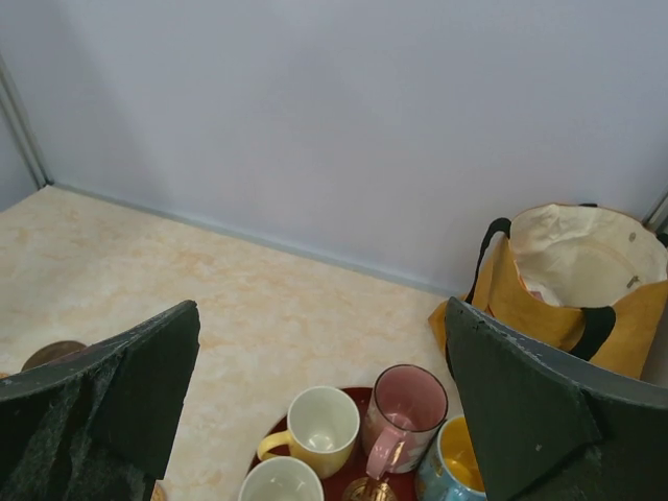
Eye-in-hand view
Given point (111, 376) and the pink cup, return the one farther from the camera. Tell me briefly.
It would be the pink cup.
